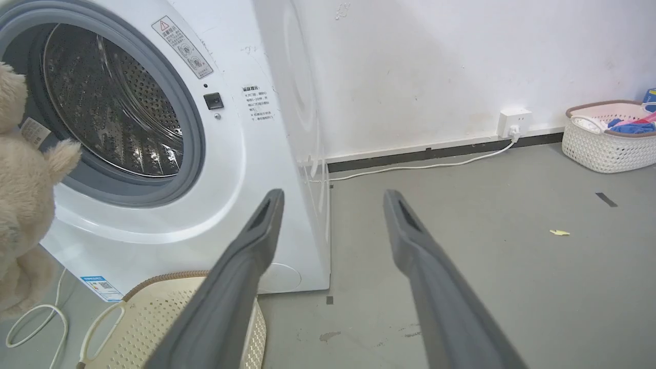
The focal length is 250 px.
Of the spot at pixel (224, 65) and the spot at pixel (368, 14), the more remote from the camera is the spot at pixel (368, 14).
Measured from the camera, the spot at pixel (150, 249) is 50.9 cm away.
Seen from the camera, the spot at pixel (556, 60) lies at a depth of 77.7 cm.
The scene depth at the spot at pixel (334, 109) is 89.0 cm.
For the spot at pixel (210, 236) versus the spot at pixel (581, 66), the deeper object is the spot at pixel (581, 66).
